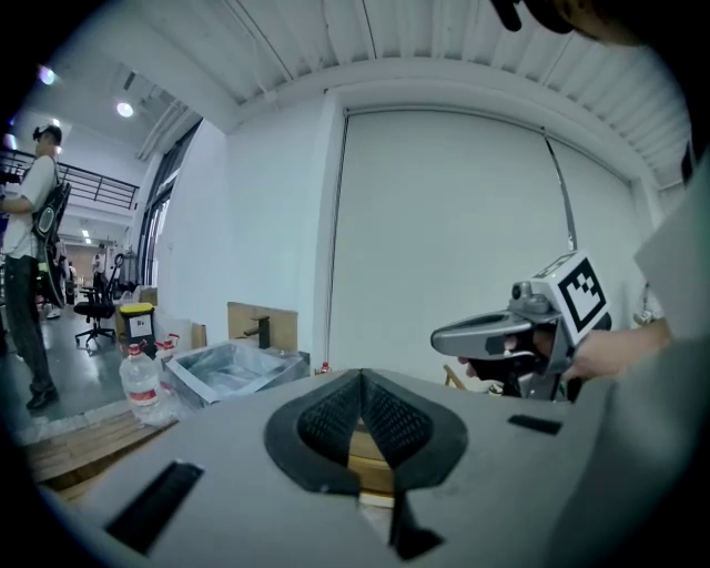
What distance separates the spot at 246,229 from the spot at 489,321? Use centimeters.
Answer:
132.8cm
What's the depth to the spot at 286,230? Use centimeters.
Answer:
92.9cm
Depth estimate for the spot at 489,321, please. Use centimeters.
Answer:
17.8cm
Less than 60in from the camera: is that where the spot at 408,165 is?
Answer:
yes
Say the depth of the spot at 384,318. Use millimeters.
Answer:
943mm
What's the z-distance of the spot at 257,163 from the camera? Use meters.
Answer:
1.030m
